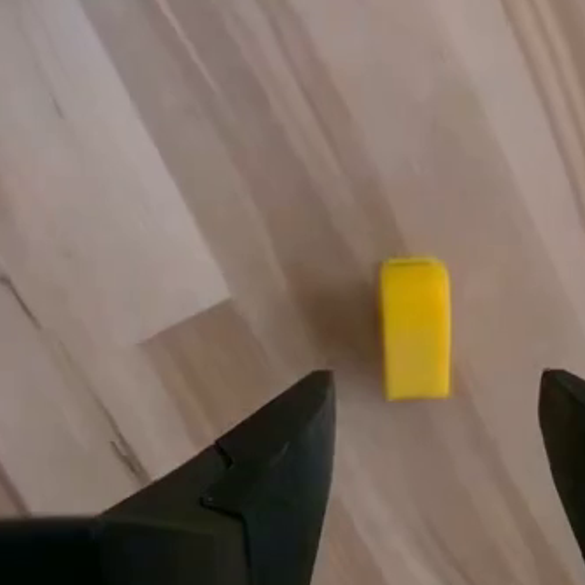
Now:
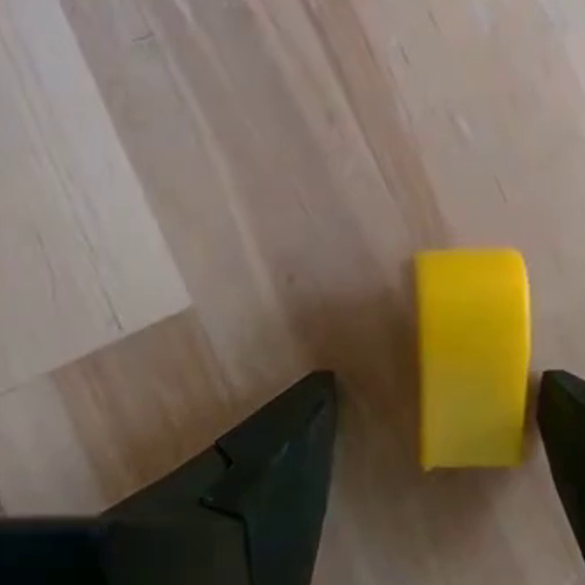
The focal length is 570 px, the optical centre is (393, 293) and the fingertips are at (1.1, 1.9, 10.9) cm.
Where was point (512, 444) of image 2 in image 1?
[445, 385]
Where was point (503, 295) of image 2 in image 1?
[434, 298]
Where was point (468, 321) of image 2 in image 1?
[412, 315]
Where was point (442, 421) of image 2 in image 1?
[398, 374]
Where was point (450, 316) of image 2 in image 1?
[401, 312]
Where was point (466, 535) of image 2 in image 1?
[416, 434]
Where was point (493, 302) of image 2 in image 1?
[427, 302]
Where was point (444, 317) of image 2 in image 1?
[397, 313]
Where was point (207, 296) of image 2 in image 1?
[242, 290]
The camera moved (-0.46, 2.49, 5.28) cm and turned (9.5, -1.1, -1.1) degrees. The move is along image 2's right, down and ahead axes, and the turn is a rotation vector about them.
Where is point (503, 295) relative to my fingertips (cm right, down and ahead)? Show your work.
In image 1: (434, 298)
Lens distortion: small
With the camera's turn undone = (434, 298) rotated by (-9.5, 1.1, 1.1) degrees = (445, 395)
Parallax in y = 395 - 295 = 100 px
Pixels from centre = 395 - 293 = 102 px
Depth = (focal length × move down - pixels from centre × move ahead) / parallax = (570 × 2.49 - 102 × 5.28) / 100 = (1419.3 - 538.56) / 100 = 880.74 / 100 = 8.8 cm
Right of the camera = (x - centre x) × depth / focal length = (503 - 393) × 8.8 / 570 = 1.7 cm
Down from the camera = (y - centre y) × depth / focal length = (295 - 293) × 8.8 / 570 = 0.0 cm
Offset = (right, down, depth) - fingertips = (1.7, 0.0, 8.8) - (1.1, 1.9, 10.9) = (0.6, -1.9, -2.1) cm
Between the fingers? no
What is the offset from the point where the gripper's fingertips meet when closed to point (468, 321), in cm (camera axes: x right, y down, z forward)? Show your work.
In image 1: (412, 315)
Lens distortion: small
With the camera's turn undone = (412, 315) rotated by (-9.5, 1.1, 1.1) degrees = (422, 412)
Parallax in y = 412 - 321 = 91 px
Pixels from centre = 412 - 293 = 119 px
Depth = (focal length × move down - pixels from centre × move ahead) / parallax = (570 × 2.49 - 119 × 5.28) / 91 = (1419.3 - 628.32) / 91 = 790.98 / 91 = 8.7 cm
Right of the camera = (x - centre x) × depth / focal length = (468 - 393) × 8.7 / 570 = 1.1 cm
Down from the camera = (y - centre y) × depth / focal length = (321 - 293) × 8.7 / 570 = 0.4 cm
Offset = (right, down, depth) - fingertips = (1.1, 0.4, 8.7) - (1.1, 1.9, 10.9) = (0.0, -1.5, -2.2) cm
Between the fingers? no
